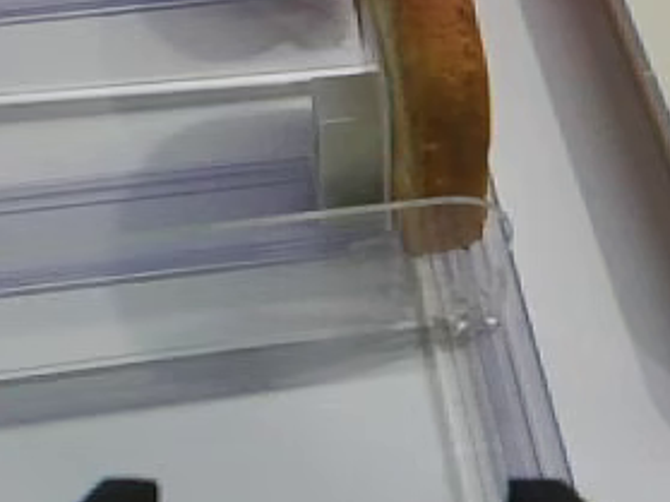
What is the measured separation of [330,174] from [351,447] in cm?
7.8

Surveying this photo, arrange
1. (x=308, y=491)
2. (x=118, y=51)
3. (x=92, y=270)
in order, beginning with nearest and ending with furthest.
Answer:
(x=308, y=491) < (x=92, y=270) < (x=118, y=51)

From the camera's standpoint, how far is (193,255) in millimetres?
369

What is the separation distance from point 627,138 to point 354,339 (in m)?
0.122

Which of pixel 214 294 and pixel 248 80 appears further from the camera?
pixel 248 80

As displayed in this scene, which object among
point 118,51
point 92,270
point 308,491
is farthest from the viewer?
point 118,51

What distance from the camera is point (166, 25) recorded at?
1.398 ft

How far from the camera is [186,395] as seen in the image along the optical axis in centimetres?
33.9

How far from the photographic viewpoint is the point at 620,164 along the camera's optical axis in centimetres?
38.9

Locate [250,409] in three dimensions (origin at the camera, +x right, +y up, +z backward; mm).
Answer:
(-24, -46, -336)

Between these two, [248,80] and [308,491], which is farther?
[248,80]

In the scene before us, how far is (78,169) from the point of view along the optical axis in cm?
39.0

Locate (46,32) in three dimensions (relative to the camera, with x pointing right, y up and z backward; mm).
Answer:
(-103, 78, -424)

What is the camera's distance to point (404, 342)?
1.138ft

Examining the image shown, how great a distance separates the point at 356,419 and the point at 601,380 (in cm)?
7.2

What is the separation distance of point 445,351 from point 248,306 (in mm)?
62

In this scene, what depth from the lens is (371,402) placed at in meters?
0.336

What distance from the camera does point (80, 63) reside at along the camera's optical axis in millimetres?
415

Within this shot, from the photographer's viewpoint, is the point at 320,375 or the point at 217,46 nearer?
the point at 320,375

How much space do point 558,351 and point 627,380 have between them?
2.1 centimetres

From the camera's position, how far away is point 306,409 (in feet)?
1.101

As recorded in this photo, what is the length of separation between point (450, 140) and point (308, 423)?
9.5 centimetres

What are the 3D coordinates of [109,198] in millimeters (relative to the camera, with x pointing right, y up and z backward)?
(-74, 17, -384)
